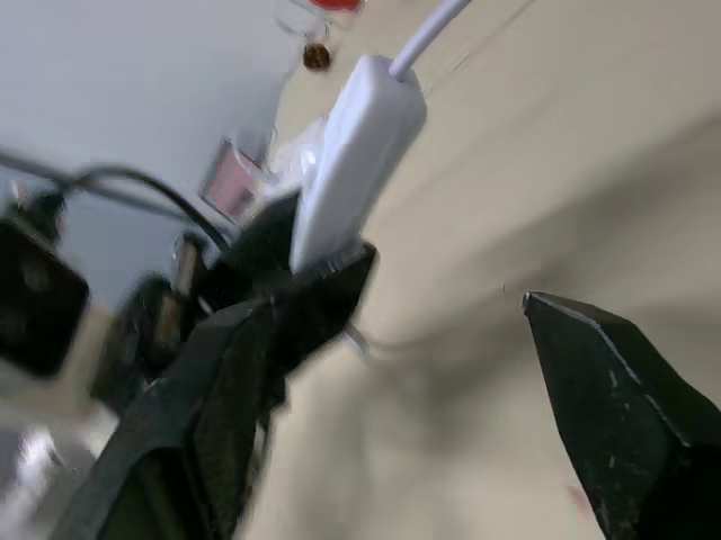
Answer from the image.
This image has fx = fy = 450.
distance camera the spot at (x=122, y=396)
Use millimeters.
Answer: About 145 mm.
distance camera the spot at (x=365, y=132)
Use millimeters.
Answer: About 90 mm.
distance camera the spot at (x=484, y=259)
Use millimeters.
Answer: About 197 mm.
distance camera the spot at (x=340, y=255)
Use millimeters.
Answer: About 116 mm.
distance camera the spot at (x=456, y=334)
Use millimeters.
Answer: About 198 mm.
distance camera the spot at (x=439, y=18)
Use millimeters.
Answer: About 86 mm.
